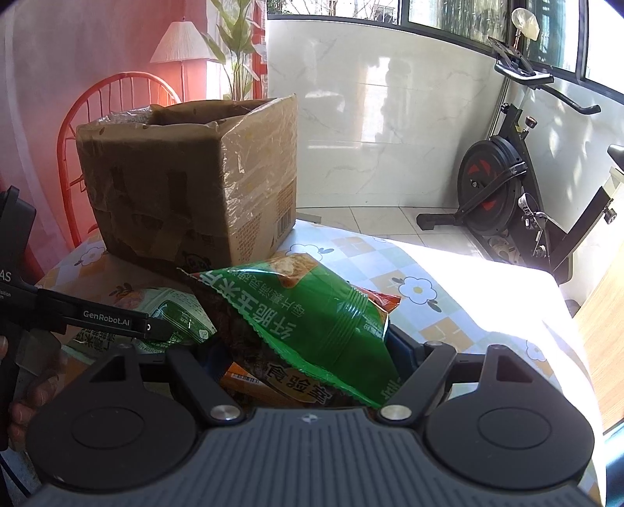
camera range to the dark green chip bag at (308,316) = 10.6 centimetres.
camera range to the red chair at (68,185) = 43.1 centimetres.
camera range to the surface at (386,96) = 122.6 centimetres.
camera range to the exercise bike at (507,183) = 102.1 centimetres.
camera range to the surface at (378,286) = 39.9 centimetres.
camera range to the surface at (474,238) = 137.2 centimetres.
